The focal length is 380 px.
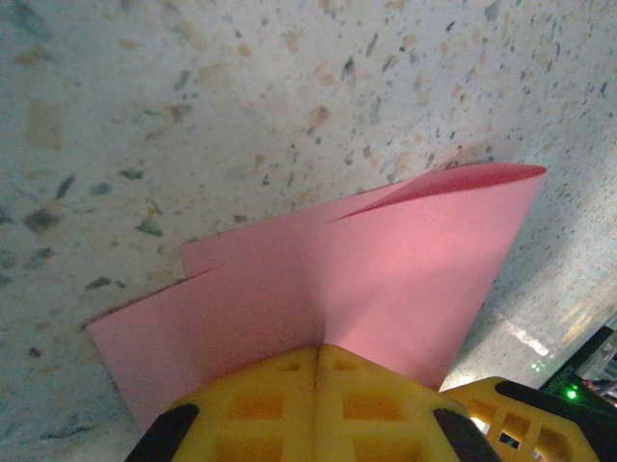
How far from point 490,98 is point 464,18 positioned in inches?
0.88

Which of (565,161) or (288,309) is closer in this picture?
(288,309)

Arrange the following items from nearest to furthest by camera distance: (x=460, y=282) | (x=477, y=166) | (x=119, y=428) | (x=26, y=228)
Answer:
(x=26, y=228)
(x=119, y=428)
(x=477, y=166)
(x=460, y=282)

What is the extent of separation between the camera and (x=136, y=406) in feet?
0.217

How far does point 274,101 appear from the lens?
0.054 m

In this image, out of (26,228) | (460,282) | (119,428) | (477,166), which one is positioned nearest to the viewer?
(26,228)

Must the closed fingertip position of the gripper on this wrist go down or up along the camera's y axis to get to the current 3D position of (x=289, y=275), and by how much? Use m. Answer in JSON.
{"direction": "up", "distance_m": 0.026}

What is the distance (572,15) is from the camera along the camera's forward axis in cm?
8.8

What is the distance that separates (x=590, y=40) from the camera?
0.098 meters

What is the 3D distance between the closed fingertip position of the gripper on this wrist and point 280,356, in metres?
0.014

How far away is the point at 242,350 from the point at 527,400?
0.346 ft

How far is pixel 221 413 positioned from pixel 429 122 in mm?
67

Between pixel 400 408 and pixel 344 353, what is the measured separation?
0.071 feet

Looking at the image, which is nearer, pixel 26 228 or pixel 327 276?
pixel 26 228

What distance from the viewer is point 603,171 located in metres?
0.155

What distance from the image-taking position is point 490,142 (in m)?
0.093

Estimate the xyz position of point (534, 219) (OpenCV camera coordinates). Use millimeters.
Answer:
(82, -4, 135)

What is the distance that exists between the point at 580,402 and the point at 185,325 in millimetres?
415

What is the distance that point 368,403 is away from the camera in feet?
0.232

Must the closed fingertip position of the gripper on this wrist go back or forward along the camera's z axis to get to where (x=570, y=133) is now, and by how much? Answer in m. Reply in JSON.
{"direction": "forward", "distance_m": 0.025}

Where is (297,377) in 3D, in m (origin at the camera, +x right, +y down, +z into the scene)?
(-0.002, 0.029, 0.074)

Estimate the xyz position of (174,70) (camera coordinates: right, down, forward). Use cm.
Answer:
(-1.6, -1.9, 4.5)

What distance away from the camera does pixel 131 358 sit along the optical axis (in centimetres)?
6.0

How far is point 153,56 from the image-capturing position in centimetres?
4.3

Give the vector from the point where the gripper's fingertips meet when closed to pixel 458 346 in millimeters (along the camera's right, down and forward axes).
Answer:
(55, 9, 48)

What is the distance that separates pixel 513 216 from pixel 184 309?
0.103m
